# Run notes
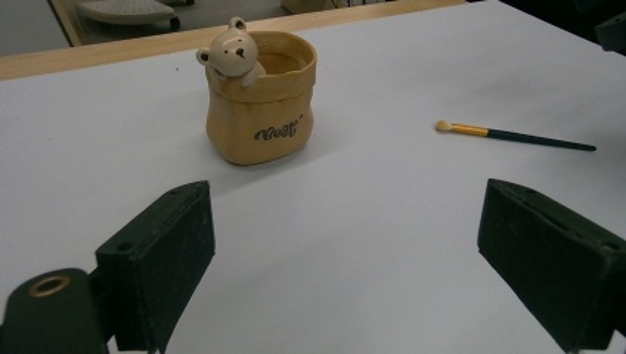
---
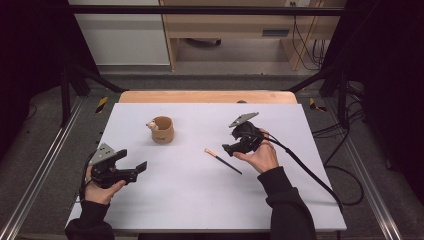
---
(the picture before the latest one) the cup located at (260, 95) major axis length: 0.10 m
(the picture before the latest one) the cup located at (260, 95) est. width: 0.07 m
